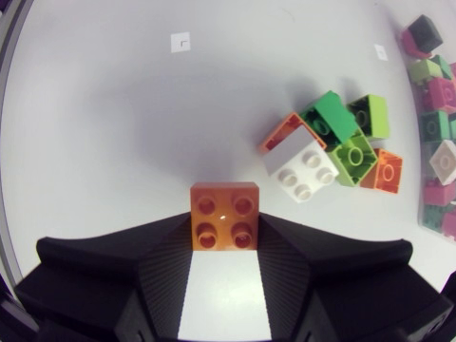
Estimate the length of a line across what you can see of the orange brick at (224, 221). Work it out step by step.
Real size: about 3.5 cm
Endpoints: (224, 182), (224, 250)
Apparent size = 250 - 182 = 68 px
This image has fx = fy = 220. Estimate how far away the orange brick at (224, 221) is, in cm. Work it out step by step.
Depth = focal length * real size / apparent size = 220 * 3.5 / 68 = 11.3 cm
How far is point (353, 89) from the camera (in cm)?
15.8
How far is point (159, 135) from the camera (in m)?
0.146
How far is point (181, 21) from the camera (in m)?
0.150
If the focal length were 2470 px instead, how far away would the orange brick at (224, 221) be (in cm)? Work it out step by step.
Depth = focal length * real size / apparent size = 2470 * 3.5 / 68 = 127.1 cm
